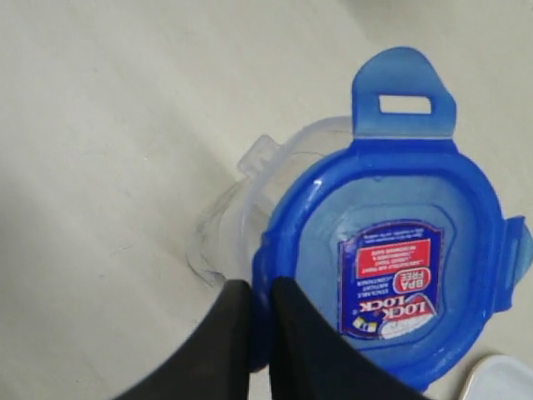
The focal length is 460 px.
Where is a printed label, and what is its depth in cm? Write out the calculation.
Position in the image: (389, 266)
Edge pixels: (390, 222), (390, 337)
Apparent size = 337 - 222 = 115 px
Physical size ≈ 3.6 cm
Distance from the camera = focal length × physical size / apparent size = 460 × 3.6 / 115 = 14.4 cm
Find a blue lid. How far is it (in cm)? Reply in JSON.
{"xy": [391, 233], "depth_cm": 13.7}
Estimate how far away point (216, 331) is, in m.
0.087
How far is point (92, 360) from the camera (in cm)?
28.6
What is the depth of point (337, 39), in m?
0.352
